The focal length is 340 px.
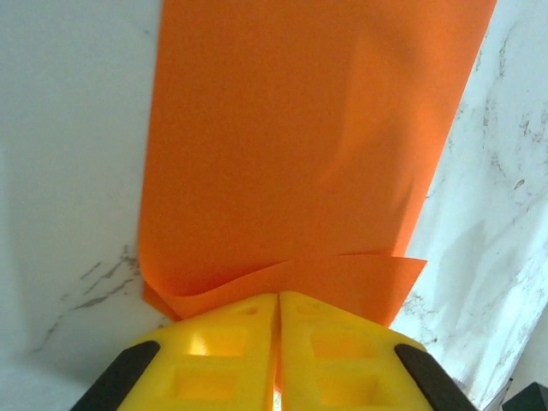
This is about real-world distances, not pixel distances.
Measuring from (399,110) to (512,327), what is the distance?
1.331 ft

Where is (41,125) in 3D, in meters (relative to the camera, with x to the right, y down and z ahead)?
(-0.032, -0.011, 0.046)

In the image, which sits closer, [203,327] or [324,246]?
[203,327]

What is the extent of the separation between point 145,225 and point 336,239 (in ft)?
0.182

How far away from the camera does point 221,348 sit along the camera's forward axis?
2.82 inches

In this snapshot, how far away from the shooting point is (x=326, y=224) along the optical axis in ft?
0.302

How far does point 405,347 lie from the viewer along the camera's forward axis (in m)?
0.062

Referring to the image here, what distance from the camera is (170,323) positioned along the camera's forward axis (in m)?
0.072

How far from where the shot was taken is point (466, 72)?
0.112 meters

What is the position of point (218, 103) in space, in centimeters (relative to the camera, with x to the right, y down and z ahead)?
(-1.0, -1.8, 6.1)

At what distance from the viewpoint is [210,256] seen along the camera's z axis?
7.1cm

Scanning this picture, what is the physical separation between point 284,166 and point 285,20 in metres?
0.029

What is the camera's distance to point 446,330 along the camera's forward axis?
0.209 m

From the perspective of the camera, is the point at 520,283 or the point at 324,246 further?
the point at 520,283

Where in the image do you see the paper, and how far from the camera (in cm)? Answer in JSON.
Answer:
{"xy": [300, 145], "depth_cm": 7.6}

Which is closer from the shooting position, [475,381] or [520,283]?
[520,283]

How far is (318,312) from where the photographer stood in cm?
7.6

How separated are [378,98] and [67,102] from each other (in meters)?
0.071
